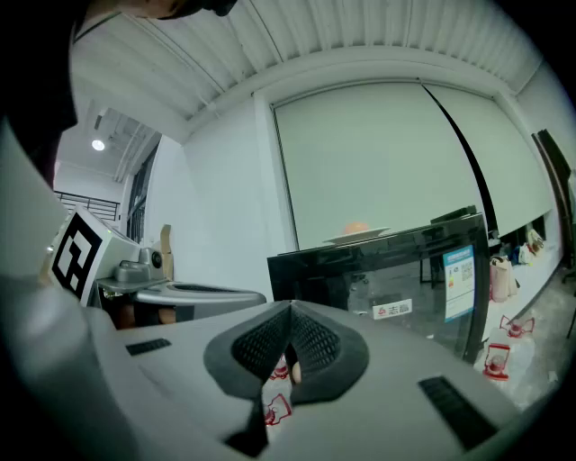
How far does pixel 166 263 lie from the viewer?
1.199m

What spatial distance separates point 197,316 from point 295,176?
1.047 m

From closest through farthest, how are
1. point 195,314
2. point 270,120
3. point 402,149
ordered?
point 195,314, point 402,149, point 270,120

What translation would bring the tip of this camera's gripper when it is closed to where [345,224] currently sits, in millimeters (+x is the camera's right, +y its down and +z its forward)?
(365, -113, 756)

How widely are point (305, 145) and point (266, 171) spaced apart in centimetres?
42.9

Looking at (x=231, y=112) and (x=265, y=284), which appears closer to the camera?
(x=265, y=284)

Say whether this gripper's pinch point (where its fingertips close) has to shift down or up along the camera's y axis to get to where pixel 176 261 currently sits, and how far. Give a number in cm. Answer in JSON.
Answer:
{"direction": "down", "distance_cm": 24.9}

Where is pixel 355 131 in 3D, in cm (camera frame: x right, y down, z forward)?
(51.8, -81.9, 87.3)

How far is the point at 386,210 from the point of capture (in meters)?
0.791

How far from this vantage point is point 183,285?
121 mm

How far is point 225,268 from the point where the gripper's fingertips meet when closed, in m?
1.015

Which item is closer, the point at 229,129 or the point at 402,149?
the point at 402,149

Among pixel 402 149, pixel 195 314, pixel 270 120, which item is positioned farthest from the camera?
pixel 270 120

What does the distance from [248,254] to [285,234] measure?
29.6 cm

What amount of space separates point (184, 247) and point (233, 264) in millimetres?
712

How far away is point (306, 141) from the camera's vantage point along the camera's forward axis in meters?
0.986

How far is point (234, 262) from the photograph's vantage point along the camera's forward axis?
939 millimetres

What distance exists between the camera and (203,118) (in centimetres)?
119.0

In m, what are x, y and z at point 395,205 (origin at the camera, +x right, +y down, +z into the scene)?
(0.702, -0.188, 0.775)

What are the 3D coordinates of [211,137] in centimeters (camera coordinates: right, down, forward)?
(-85.1, -104.1, 116.8)

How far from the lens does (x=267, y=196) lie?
837 mm

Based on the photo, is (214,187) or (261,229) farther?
(214,187)

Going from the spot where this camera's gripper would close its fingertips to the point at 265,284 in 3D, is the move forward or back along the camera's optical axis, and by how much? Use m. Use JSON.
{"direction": "forward", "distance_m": 0.737}

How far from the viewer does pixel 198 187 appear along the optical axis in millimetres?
1154

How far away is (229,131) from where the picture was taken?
107.8cm

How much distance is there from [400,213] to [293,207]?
2.447 feet

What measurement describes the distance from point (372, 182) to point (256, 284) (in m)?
1.048
